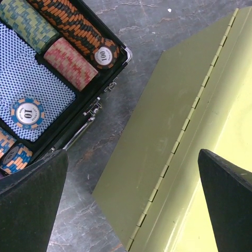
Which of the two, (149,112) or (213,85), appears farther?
(149,112)

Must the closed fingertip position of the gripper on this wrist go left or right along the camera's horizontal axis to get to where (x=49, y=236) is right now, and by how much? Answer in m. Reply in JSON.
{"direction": "left", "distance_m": 0.045}

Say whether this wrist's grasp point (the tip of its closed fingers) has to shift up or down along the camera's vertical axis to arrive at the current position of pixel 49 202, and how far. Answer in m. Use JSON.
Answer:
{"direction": "down", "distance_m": 0.020}

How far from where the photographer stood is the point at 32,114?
0.996 feet

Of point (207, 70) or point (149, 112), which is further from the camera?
point (149, 112)

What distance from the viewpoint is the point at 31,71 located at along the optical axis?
0.31m

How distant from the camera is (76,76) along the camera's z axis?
0.31m

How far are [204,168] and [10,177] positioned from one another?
103 millimetres

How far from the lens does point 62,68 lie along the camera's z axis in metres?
0.31

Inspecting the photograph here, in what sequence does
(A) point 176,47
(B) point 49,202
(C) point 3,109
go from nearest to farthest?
(B) point 49,202 < (C) point 3,109 < (A) point 176,47

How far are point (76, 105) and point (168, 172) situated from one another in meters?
0.18

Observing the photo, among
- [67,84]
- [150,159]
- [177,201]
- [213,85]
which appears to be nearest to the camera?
[177,201]

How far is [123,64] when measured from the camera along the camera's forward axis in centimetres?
33.8

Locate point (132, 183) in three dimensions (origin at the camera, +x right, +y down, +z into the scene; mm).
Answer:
(8, 65, 260)

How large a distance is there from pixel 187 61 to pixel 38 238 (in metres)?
0.26

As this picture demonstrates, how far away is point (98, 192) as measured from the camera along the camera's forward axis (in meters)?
0.34

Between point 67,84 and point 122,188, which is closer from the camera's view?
point 122,188

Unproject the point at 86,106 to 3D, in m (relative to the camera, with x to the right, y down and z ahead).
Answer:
(-0.055, -0.028, 0.323)

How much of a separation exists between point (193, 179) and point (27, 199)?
144 mm

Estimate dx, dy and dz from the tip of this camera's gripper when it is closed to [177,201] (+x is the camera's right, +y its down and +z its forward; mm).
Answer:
(40, 47, 47)

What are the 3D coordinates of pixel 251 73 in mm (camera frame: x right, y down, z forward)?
(123, -51, 216)

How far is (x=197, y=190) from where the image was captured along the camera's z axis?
196 millimetres

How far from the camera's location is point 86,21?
12.65 inches

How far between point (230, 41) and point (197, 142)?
113 millimetres

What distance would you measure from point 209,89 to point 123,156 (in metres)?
0.16

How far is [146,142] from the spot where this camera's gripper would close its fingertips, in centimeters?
13.5

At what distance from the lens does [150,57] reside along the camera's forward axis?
396 millimetres
